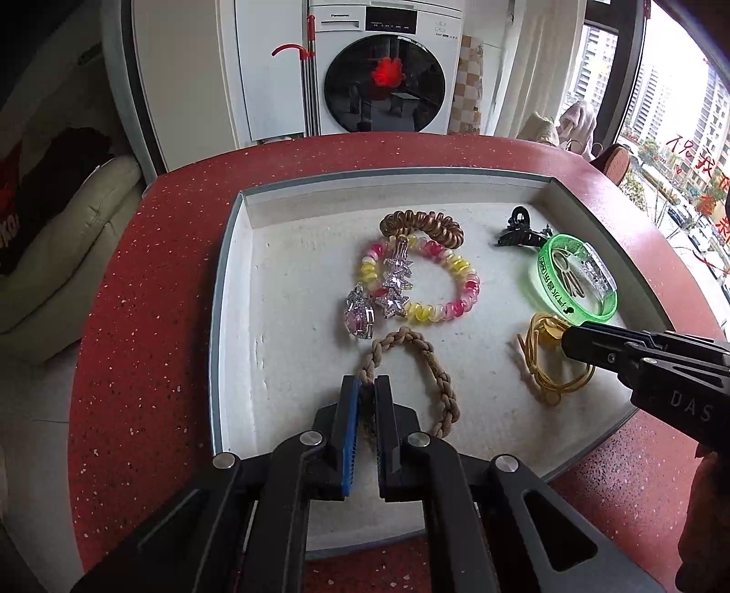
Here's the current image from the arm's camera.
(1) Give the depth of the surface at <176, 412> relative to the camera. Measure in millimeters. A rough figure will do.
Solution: 122 mm
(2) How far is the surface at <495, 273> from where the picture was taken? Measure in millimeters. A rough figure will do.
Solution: 175 mm
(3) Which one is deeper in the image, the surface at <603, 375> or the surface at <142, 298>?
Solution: the surface at <142, 298>
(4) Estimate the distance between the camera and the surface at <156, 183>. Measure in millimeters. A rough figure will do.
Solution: 269 mm
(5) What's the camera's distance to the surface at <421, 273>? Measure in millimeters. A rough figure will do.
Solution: 172 mm
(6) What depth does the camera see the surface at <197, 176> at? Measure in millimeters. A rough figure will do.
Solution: 271 mm
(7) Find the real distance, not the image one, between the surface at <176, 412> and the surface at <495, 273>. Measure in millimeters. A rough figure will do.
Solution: 214 mm
